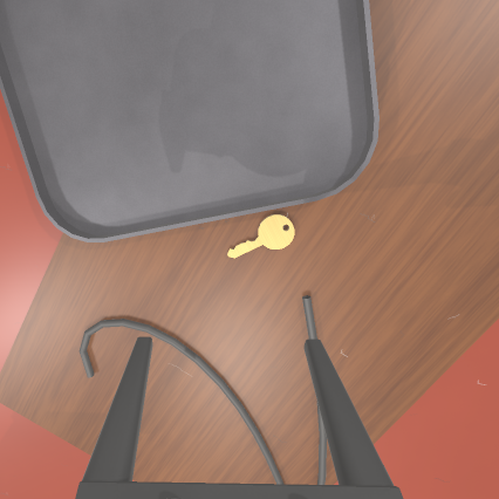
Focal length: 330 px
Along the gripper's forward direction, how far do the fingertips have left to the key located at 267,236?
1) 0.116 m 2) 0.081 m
2
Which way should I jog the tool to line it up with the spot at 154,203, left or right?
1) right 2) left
2
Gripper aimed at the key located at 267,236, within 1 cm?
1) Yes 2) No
2
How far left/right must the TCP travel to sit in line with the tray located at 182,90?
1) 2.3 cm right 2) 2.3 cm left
2
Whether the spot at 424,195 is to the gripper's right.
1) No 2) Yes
2
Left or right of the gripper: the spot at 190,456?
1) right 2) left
2
